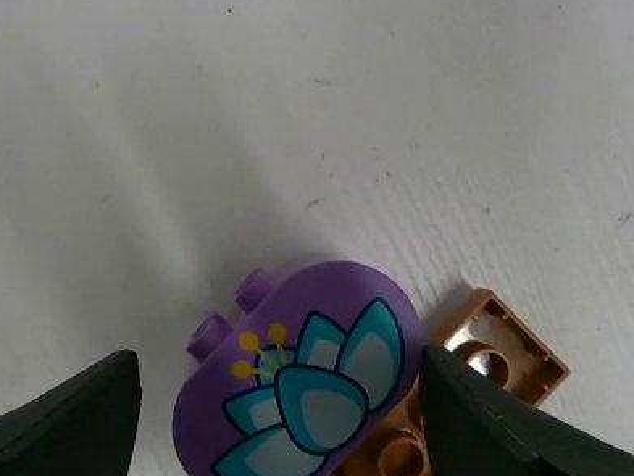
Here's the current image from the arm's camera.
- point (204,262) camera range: 166 millimetres
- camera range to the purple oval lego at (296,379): 138 millimetres
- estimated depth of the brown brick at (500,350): 168 millimetres
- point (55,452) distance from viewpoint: 94 millimetres
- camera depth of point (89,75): 162 millimetres
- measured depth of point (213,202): 166 millimetres
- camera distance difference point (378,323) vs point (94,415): 28 millimetres
